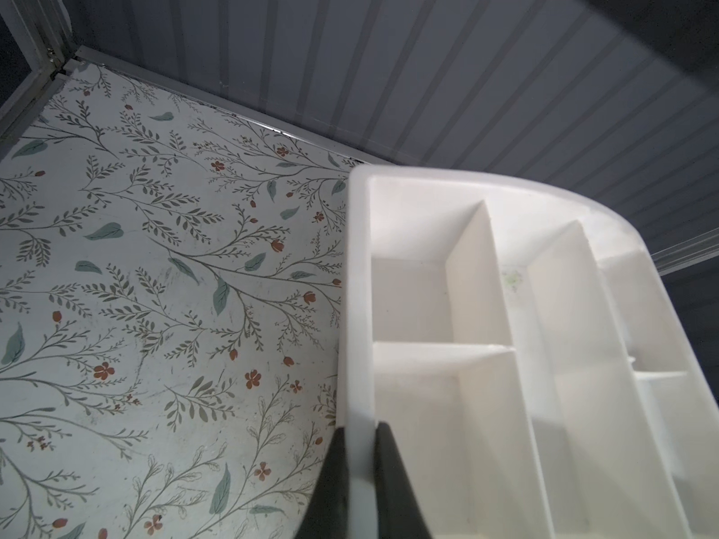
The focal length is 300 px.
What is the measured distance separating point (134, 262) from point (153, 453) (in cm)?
17.5

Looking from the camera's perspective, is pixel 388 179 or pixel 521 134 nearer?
pixel 388 179

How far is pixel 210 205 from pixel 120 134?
13.3 cm

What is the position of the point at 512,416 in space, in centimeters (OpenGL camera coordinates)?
(6.5, -5.8, -12.8)

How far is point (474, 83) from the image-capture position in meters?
0.42

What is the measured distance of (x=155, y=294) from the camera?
312 mm

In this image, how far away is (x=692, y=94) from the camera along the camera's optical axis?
417 millimetres

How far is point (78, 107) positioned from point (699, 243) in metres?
1.14

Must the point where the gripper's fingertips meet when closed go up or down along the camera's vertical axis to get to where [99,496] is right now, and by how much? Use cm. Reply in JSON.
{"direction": "down", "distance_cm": 12.0}

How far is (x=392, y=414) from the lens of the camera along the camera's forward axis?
14.9 cm

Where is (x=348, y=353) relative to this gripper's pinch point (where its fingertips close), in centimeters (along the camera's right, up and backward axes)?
(-0.4, 2.5, -0.4)

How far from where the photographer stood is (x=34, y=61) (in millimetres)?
391

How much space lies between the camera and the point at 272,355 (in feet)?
1.08

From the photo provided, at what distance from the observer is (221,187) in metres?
0.39

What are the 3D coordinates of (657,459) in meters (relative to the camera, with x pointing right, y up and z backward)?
(0.125, -0.075, -0.126)

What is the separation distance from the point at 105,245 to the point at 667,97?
0.73 meters

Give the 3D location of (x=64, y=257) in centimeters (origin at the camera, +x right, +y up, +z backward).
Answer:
(-28.9, 1.1, -29.5)

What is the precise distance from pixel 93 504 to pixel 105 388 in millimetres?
82

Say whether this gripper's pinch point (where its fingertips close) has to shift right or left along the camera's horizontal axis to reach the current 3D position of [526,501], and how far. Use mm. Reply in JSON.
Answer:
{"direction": "right", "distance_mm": 65}

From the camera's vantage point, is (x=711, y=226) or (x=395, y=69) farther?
(x=711, y=226)

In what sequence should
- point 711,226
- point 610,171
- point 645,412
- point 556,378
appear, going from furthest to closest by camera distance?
point 711,226 → point 610,171 → point 556,378 → point 645,412

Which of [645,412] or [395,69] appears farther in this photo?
[395,69]

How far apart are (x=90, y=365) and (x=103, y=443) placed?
0.06 m

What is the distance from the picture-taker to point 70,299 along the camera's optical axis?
28.4 cm

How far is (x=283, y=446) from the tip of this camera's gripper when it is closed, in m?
0.25

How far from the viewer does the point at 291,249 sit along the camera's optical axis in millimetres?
389

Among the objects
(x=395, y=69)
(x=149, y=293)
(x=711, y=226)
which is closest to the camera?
(x=149, y=293)
